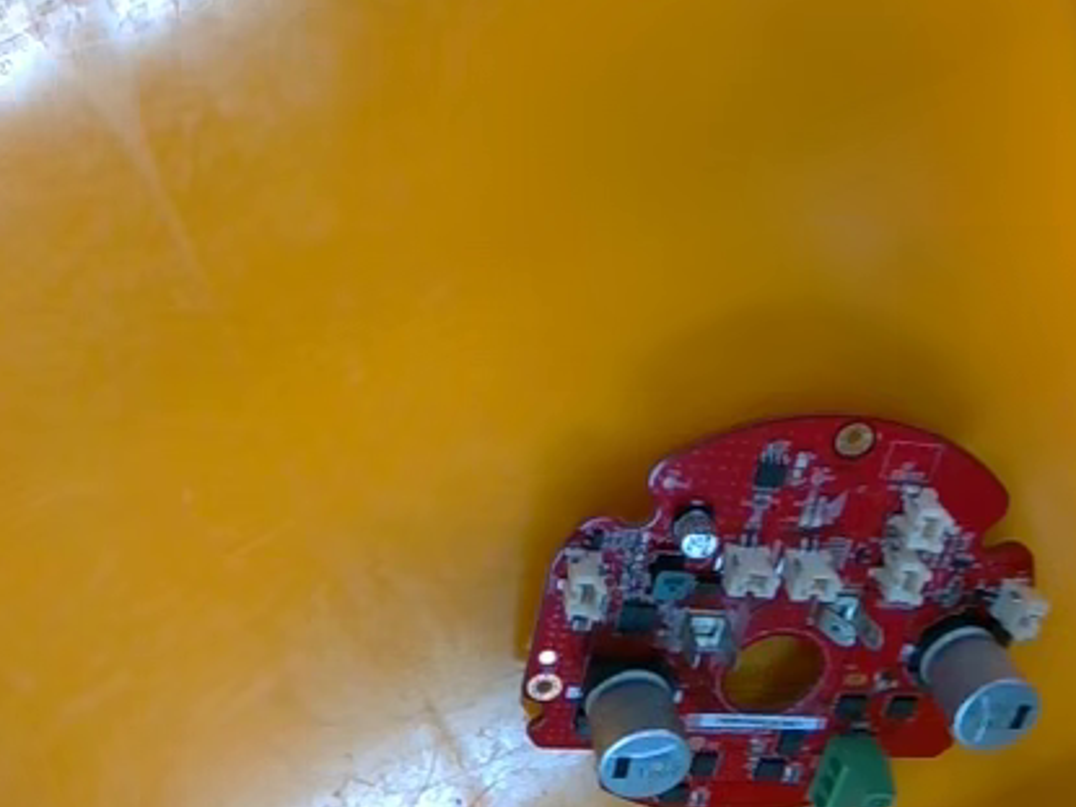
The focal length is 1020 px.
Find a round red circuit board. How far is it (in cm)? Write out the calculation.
Location: (781, 613)
Opposite edges: (535, 616), (1046, 616)
Span in pixels = 1046 - 535 = 511 px
Real span: about 9.1 cm
Distance = focal length * real span / span in pixels = 1020 * 9.1 / 511 = 18.2 cm
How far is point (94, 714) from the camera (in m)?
0.175
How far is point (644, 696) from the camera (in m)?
0.173
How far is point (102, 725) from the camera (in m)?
0.176
